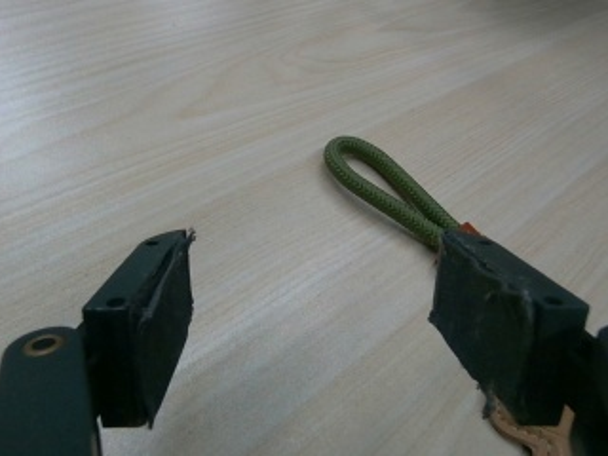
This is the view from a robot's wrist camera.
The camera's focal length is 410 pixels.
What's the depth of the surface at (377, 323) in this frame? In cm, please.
14.3 cm or so.

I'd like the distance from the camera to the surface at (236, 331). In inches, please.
About 5.2 in.

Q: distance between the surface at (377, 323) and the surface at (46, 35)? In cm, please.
Close to 22.3 cm.

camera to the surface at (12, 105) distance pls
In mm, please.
The depth is 176 mm.

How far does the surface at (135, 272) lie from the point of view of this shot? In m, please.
Roughly 0.076 m from the viewpoint.

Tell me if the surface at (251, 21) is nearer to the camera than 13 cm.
No.

